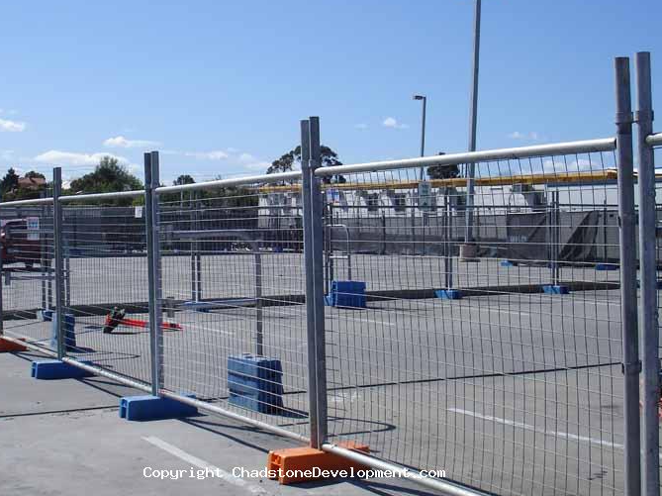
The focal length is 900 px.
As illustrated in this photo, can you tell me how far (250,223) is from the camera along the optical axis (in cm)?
711

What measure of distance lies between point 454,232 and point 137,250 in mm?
4265

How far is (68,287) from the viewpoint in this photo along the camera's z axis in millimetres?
10020

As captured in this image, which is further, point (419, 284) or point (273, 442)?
point (273, 442)

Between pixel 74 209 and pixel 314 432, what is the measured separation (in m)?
4.73

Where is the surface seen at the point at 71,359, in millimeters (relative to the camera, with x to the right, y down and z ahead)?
(-2977, 1286, 10287)

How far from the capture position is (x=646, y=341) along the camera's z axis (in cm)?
419

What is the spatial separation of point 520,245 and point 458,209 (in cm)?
49

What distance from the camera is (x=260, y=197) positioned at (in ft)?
23.4

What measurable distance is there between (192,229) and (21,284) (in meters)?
5.35

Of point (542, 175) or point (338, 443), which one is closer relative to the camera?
point (542, 175)

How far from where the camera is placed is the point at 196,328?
26.1ft

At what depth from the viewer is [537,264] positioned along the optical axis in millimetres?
4941

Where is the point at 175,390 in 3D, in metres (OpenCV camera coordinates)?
(-1.58, 1.45, 9.21)

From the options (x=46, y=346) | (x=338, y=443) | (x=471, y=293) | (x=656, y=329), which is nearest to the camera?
(x=656, y=329)

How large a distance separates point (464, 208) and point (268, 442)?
118 inches

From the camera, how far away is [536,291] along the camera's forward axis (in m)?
5.22

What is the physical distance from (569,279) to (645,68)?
1194 millimetres

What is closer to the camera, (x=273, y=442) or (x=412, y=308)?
(x=412, y=308)

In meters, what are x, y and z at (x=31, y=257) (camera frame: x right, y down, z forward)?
(-3.79, 0.13, 11.24)

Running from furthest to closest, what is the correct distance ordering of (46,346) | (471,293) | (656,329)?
(46,346)
(471,293)
(656,329)

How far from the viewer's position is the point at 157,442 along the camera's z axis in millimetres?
7255

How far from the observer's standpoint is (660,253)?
433cm
